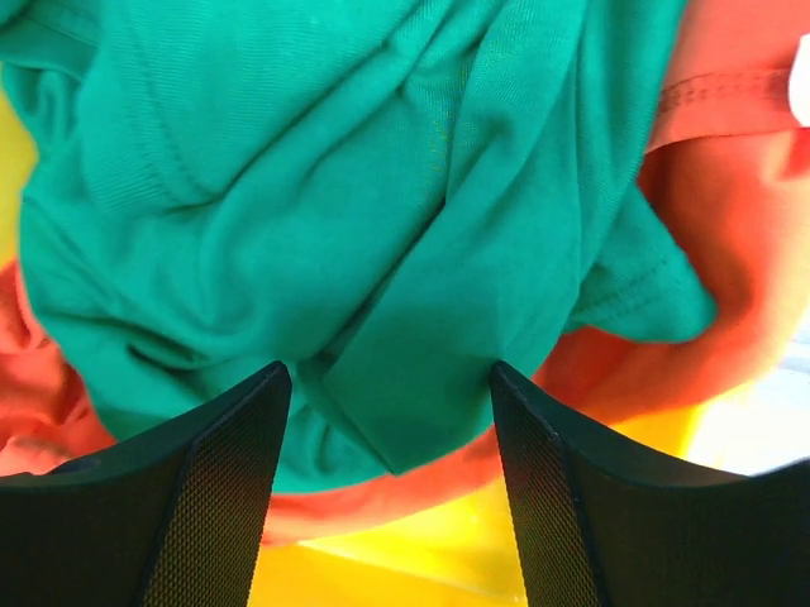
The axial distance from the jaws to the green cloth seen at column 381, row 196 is 1.1 centimeters.
